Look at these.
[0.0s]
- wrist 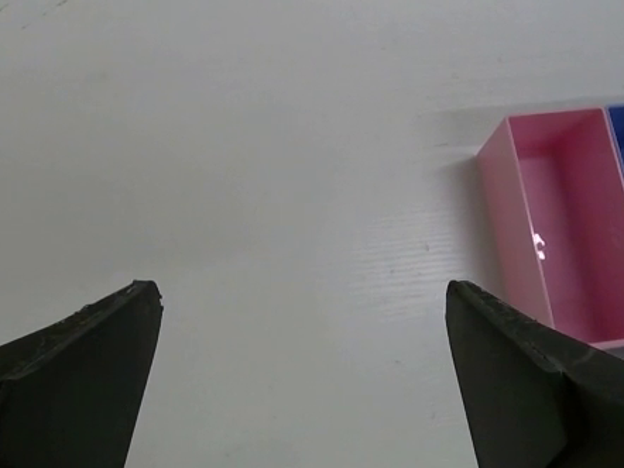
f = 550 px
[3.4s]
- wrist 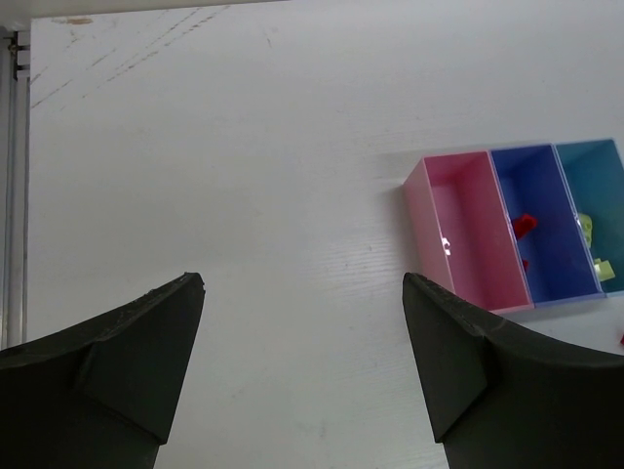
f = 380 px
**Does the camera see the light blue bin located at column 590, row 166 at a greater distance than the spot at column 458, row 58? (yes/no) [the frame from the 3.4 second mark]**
no

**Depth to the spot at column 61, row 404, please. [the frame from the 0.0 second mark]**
approx. 3.8 in

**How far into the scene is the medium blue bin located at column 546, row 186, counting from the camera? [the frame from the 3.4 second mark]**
approx. 16.5 in

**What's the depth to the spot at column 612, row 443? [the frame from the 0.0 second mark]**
approx. 2.5 in

